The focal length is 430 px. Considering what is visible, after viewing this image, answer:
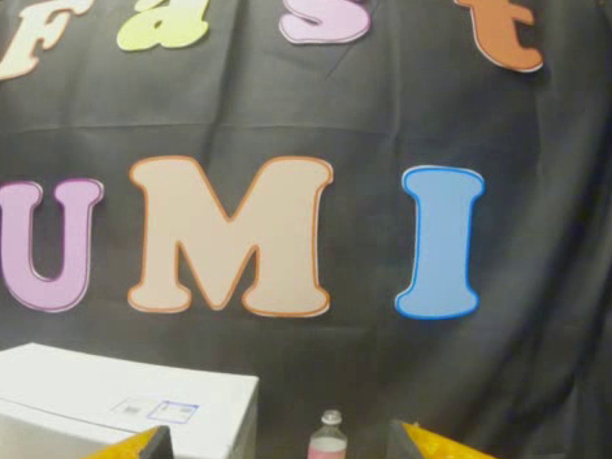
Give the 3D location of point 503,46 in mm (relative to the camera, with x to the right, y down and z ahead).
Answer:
(446, -468, 778)

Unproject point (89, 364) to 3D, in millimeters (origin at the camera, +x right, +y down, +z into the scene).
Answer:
(-351, 247, 581)

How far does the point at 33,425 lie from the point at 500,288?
2.582 feet

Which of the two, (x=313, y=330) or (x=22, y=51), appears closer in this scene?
(x=313, y=330)

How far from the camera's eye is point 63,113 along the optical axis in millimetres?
802

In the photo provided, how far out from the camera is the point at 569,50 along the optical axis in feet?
2.468

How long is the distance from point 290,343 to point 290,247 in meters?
0.197

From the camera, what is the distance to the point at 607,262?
27.86 inches

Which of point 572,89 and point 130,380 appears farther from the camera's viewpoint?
point 572,89

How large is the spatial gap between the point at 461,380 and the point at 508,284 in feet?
0.743

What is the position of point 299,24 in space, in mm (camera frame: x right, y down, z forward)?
(-6, -519, 828)

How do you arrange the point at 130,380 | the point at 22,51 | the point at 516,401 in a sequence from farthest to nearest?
the point at 22,51
the point at 516,401
the point at 130,380

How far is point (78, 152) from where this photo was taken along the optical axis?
0.781 metres

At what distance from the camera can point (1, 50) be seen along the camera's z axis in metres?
0.861

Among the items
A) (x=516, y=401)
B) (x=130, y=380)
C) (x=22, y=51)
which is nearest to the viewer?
(x=130, y=380)

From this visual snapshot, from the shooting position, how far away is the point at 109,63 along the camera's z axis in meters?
0.822

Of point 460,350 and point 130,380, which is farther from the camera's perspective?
point 460,350

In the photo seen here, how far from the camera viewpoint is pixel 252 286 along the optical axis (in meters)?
0.736

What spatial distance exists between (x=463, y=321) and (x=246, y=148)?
0.554m

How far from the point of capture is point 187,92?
2.610 feet

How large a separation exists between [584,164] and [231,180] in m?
0.720

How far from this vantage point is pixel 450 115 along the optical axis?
2.531ft

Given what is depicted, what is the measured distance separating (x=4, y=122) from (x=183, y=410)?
2.931 ft
